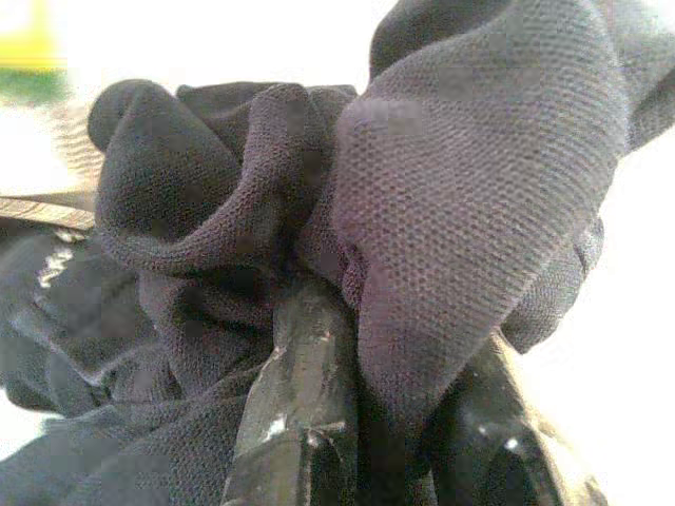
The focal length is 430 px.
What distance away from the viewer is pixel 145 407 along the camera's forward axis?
3.91 inches

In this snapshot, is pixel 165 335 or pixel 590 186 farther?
pixel 165 335

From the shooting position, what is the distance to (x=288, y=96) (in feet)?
0.255

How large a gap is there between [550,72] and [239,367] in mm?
75

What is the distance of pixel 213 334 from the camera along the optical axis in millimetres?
91

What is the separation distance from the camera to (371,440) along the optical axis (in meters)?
0.063

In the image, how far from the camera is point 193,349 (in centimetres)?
9.1

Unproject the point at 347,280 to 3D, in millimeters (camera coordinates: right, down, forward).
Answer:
(1, 4, 66)

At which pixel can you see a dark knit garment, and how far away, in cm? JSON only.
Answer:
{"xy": [444, 158], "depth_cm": 5.4}

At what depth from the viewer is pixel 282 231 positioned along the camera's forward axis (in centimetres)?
7.9

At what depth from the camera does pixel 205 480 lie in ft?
0.225

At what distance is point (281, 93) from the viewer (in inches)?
3.06

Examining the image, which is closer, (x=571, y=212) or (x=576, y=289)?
(x=571, y=212)

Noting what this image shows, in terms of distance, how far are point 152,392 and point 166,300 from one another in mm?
31

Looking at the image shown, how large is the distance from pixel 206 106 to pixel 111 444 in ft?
0.269

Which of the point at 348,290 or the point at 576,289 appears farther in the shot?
the point at 576,289

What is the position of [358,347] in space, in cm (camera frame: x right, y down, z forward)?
(0.2, 1.4, 6.2)
